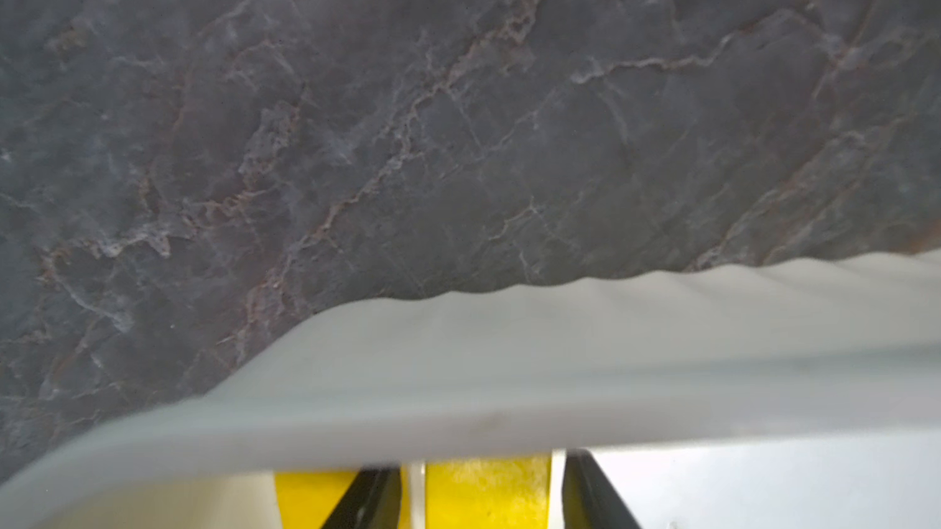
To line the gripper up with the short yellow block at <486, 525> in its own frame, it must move 0.02 meters down.
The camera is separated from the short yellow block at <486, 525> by 0.11 meters.
